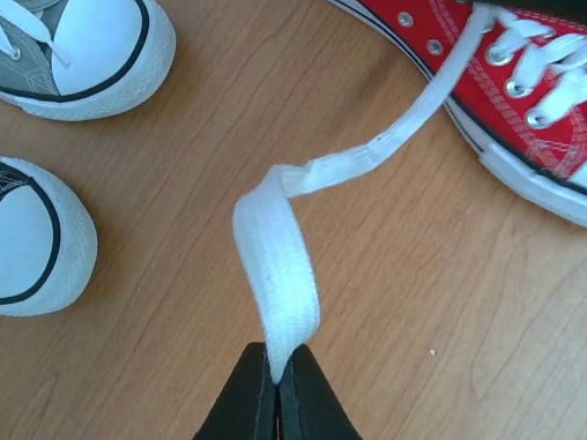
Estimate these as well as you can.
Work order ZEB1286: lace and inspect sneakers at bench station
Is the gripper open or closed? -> The gripper is closed, with its tips pinched together.
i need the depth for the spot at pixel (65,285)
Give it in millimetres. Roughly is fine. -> about 240 mm
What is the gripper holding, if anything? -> A white shoelace
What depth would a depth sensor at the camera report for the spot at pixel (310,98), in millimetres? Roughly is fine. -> about 257 mm
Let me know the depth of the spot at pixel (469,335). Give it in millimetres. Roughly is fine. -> about 231 mm
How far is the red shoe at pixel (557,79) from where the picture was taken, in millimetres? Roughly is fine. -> about 188 mm
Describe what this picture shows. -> A dark gripper pinches the end of a white lace running from a red sneaker on a wood-grain surface, with the white toes of two other shoes at the left.
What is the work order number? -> ZEB1286
